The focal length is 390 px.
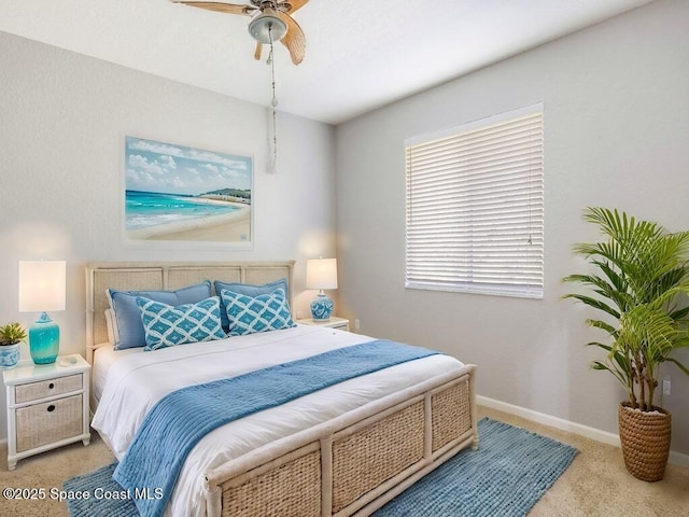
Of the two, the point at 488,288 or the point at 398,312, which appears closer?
the point at 488,288

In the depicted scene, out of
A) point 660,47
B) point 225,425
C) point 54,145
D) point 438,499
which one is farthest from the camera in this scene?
point 54,145

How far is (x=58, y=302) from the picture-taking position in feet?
8.41

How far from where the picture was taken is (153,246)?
3.34 meters

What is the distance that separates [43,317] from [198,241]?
1.29m

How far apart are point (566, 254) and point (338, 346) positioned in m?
1.79

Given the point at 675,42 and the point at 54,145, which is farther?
the point at 54,145

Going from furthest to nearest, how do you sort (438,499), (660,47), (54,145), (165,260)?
(165,260)
(54,145)
(660,47)
(438,499)

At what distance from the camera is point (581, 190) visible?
2.76m

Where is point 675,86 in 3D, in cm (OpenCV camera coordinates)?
(201, -104, 237)

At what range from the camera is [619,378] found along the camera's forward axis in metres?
2.46

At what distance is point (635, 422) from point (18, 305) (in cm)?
397

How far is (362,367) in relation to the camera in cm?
228

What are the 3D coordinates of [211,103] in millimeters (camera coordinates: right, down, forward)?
(-1249, -1451, 3658)

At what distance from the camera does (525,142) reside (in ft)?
10.1

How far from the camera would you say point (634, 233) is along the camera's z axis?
226cm

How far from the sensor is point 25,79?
275cm

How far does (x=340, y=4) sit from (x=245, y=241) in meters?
2.27

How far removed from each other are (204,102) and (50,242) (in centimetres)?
175

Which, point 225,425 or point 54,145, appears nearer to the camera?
point 225,425

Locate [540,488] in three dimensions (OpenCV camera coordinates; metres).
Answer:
(1.08, 1.27, 2.15)

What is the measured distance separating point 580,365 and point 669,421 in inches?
24.5

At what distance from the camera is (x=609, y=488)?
2.16 meters
